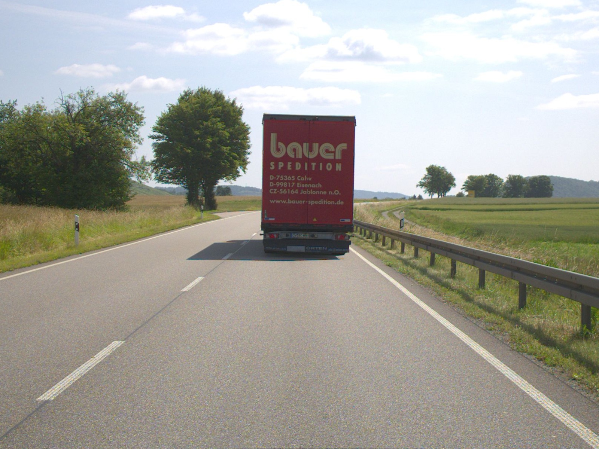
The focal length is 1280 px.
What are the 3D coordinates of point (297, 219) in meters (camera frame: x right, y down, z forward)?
(-0.04, -0.13, 34.61)

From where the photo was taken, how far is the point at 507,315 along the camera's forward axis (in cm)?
1708

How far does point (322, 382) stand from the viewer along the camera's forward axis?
1095cm

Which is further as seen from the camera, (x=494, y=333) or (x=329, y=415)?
(x=494, y=333)

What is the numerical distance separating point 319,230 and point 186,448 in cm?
2683

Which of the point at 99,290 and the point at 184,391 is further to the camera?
the point at 99,290

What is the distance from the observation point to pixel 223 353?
509 inches

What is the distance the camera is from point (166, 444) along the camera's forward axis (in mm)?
8099

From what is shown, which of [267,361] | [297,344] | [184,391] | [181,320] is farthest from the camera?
[181,320]

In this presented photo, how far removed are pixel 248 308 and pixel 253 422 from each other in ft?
30.3

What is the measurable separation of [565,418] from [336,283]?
49.6ft

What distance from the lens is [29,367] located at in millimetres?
11540

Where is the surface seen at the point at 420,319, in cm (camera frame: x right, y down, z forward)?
(159, 125, 1689)

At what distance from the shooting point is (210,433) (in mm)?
8390

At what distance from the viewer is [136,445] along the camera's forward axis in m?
8.03

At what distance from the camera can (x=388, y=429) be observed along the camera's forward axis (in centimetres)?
863

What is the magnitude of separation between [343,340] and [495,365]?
2.59 meters

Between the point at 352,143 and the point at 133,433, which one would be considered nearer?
the point at 133,433

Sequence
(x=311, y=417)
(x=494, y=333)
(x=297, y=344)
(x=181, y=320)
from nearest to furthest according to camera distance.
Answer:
1. (x=311, y=417)
2. (x=297, y=344)
3. (x=494, y=333)
4. (x=181, y=320)

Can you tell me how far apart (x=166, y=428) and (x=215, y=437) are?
0.40 m

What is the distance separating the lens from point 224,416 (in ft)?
30.1

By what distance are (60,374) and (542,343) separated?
546 centimetres

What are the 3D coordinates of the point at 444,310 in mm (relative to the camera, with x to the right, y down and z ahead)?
(2064, 1218, 18218)
